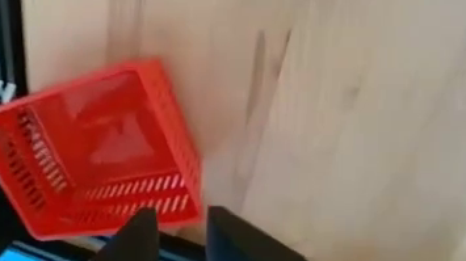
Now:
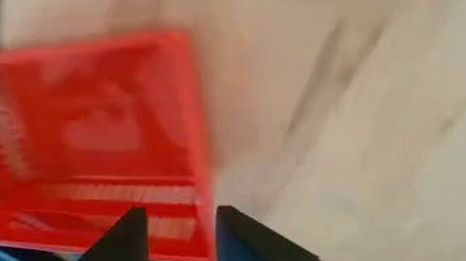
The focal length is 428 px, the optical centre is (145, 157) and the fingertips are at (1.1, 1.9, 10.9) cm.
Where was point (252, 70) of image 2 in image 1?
[211, 77]
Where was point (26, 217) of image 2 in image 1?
[67, 215]
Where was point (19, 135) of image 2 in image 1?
[52, 155]
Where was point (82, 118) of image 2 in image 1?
[95, 135]
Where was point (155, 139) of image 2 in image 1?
[150, 143]
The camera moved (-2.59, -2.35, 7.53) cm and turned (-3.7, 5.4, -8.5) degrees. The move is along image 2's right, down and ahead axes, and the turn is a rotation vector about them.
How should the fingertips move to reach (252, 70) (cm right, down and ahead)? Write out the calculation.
Same point in image 1: (211, 77)
Lens distortion: small
Corrected for the turn = (211, 77) rotated by (3.7, -5.4, 8.5) degrees = (184, 57)
Shift in x = 184 - 252 = -68 px
Pixels from centre = 184 - 145 = 39 px
Depth = (focal length * move right - pixels from centre * move ahead) / shift = (428 * (-2.59) - 39 * 7.53) / (-68) = (-1108.52 - 293.67) / (-68) = -1402.19 / (-68) = 20.6 cm
Right of the camera = (x - centre x) * depth / focal length = (252 - 145) * 20.6 / 428 = 5.2 cm
Down from the camera = (y - centre y) * depth / focal length = (70 - 157) * 20.6 / 428 = -4.2 cm
Offset = (right, down, depth) - fingertips = (5.2, -4.2, 20.6) - (1.1, 1.9, 10.9) = (4.1, -6.1, 9.7) cm
Between the fingers? no
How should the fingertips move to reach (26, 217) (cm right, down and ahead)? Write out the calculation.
Same point in image 1: (67, 215)
Lens distortion: small
Corrected for the turn = (67, 215) rotated by (3.7, -5.4, 8.5) degrees = (19, 173)
Shift in y = 173 - 217 = -44 px
Pixels from centre = 173 - 157 = 16 px
Depth = (focal length * move down - pixels from centre * move ahead) / shift = (428 * (-2.35) - 16 * 7.53) / (-44) = (-1005.8 - 120.48) / (-44) = -1126.28 / (-44) = 25.6 cm
Right of the camera = (x - centre x) * depth / focal length = (26 - 145) * 25.6 / 428 = -7.1 cm
Down from the camera = (y - centre y) * depth / focal length = (217 - 157) * 25.6 / 428 = 3.6 cm
Offset = (right, down, depth) - fingertips = (-7.1, 3.6, 25.6) - (1.1, 1.9, 10.9) = (-8.2, 1.7, 14.7) cm
Between the fingers? no
